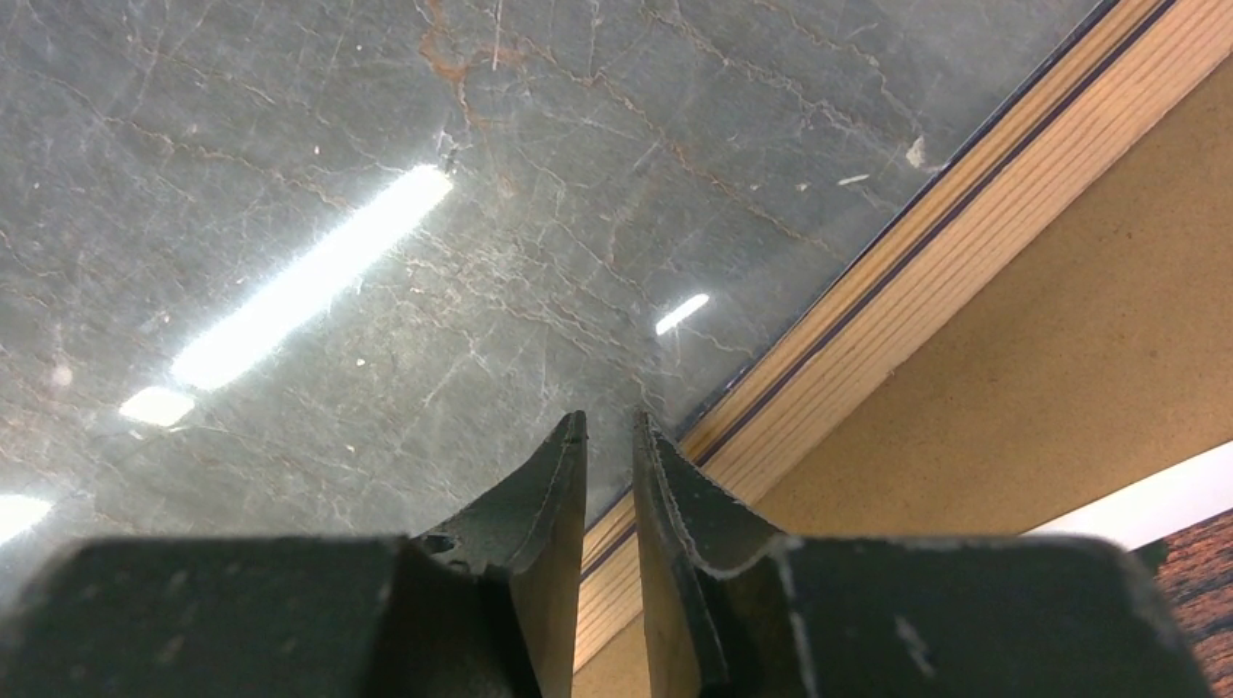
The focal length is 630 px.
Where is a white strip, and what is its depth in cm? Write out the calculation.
Location: (1184, 495)
Endpoints: (1128, 487), (1151, 541)
Span in the image = √((1151 - 1128)² + (541 - 487)²) = 59 px
Physical span ≈ 1.5 cm
Depth = focal length × physical span / span in the image = 630 × 1.5 / 59 = 16.0 cm
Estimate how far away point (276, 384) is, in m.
0.188
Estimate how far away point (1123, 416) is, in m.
0.159
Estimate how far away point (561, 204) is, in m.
0.175
